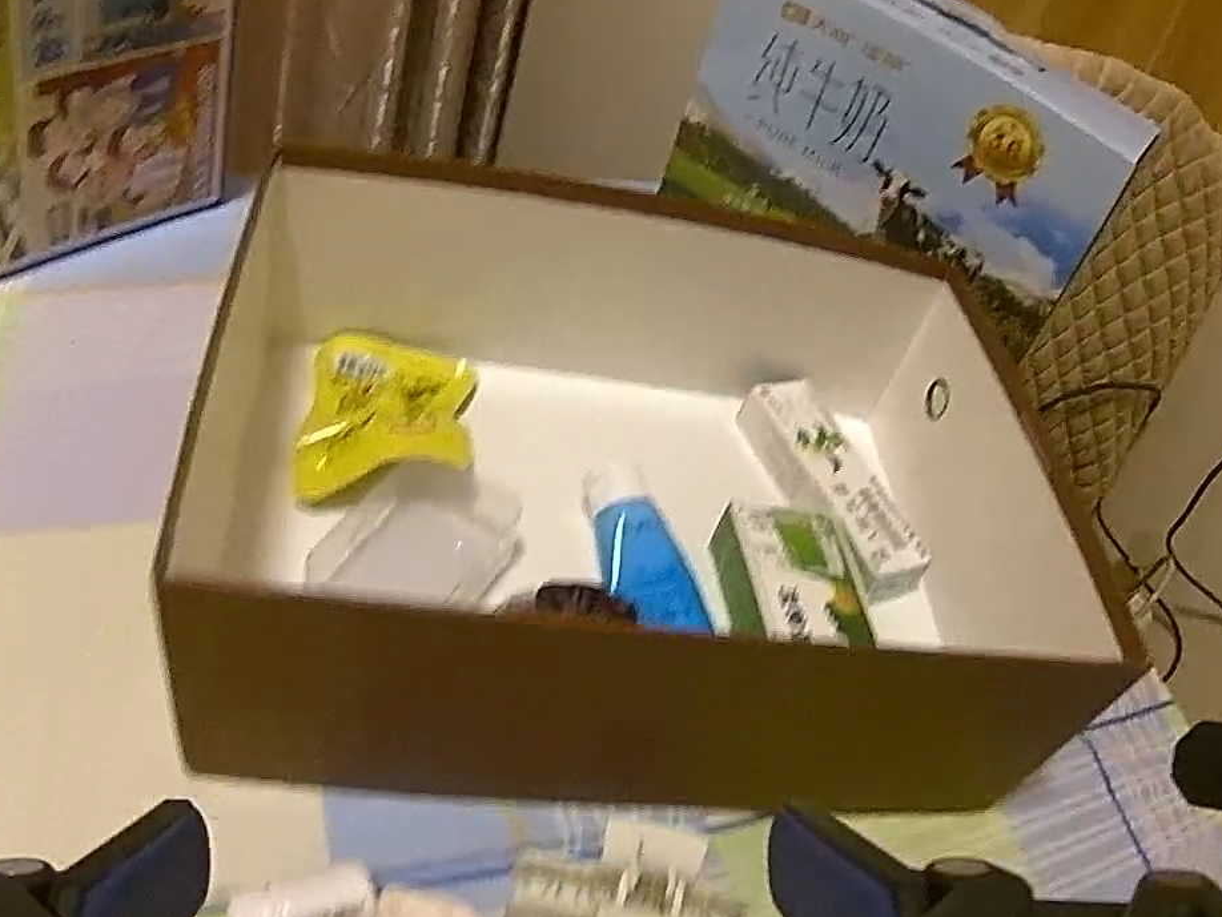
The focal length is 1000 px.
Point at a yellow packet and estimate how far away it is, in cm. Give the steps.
Position in the image: (385, 417)
Edge pixels: (304, 417), (469, 429)
Apparent size = √((469 − 304)² + (429 − 417)²) = 165 px
True size ≈ 7.9 cm
Depth = focal length × true size ÷ apparent size = 1000 × 7.9 ÷ 165 = 47.9 cm
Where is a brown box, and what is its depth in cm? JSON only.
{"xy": [585, 716], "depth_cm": 31.0}
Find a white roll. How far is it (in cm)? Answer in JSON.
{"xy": [305, 916], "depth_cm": 30.3}
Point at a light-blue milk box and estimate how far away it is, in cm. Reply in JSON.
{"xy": [904, 117], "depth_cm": 50.5}
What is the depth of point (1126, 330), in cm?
79.9
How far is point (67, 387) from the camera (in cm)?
44.9
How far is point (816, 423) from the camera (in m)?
0.491
